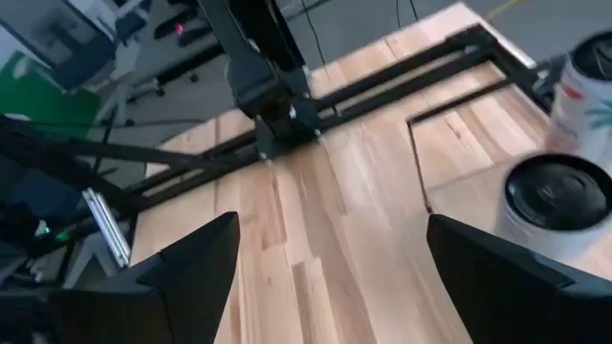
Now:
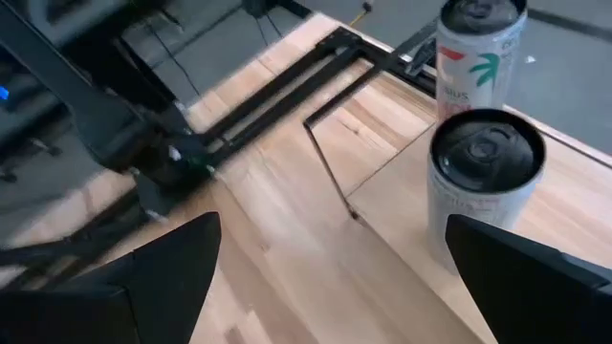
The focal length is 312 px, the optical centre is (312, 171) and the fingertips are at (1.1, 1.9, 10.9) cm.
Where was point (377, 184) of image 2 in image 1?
[459, 189]
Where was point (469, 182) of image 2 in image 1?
[534, 214]
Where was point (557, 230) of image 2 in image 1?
out of view
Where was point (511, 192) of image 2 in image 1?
[561, 234]
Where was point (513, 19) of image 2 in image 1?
out of view
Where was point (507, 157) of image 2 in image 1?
[575, 204]
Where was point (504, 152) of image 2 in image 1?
[574, 199]
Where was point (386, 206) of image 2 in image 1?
[462, 210]
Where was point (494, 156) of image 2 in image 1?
[563, 200]
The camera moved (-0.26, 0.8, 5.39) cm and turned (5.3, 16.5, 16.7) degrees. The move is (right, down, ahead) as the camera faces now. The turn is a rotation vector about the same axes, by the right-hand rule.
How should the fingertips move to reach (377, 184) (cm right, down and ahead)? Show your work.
In image 1: (459, 189)
Lens distortion: small, but there's too little parallax to triangulate reliably
Depth by eye ≈ 34.8 cm
Right of the camera = (x - centre x) · depth / focal length = (377 - 312) · 34.8 / 312 = 7.2 cm
Down from the camera = (y - centre y) · depth / focal length = (184 - 171) · 34.8 / 312 = 1.4 cm
Offset = (right, down, depth) - fingertips = (7.2, 1.4, 34.8) - (1.1, 1.9, 10.9) = (6.1, -0.5, 23.9) cm
Would the fingertips close on that exact spot? no
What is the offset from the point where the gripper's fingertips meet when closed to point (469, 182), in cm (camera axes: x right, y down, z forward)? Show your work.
In image 1: (534, 214)
Lens distortion: small
With the camera's turn undone = (534, 214) rotated by (-5.3, -16.5, -16.7) degrees = (427, 190)
Disparity in x = 427 - 469 = -42 px
Pixels from centre = 427 - 312 = 115 px
Depth = (focal length · move right - pixels from centre · move ahead) / disparity = (312 · (-0.26) - 115 · 5.39) / (-42) = (-81.12 - 619.85) / (-42) = -700.97 / (-42) = 16.7 cm
Right of the camera = (x - centre x) · depth / focal length = (469 - 312) · 16.7 / 312 = 8.4 cm
Down from the camera = (y - centre y) · depth / focal length = (182 - 171) · 16.7 / 312 = 0.6 cm
Offset = (right, down, depth) - fingertips = (8.4, 0.6, 16.7) - (1.1, 1.9, 10.9) = (7.3, -1.3, 5.8) cm
Would the fingertips close on that exact spot? no
